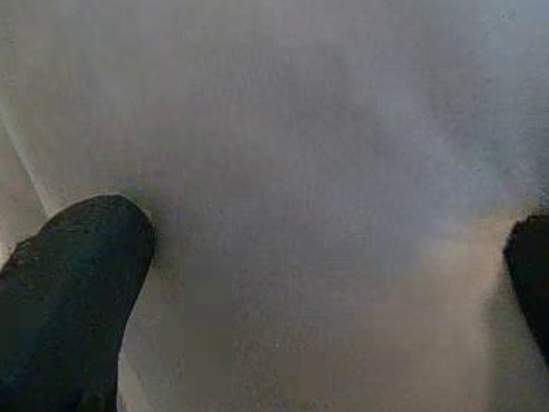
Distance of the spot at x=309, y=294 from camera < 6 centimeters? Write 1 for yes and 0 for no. 0
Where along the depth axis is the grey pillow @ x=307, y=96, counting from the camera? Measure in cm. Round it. 10 centimeters.
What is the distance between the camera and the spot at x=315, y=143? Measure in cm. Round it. 10 centimeters.
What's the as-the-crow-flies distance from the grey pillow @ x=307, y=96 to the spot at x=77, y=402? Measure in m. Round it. 0.06 meters.
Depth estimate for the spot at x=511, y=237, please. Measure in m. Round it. 0.09 meters.
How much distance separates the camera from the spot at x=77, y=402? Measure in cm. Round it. 7 centimeters.
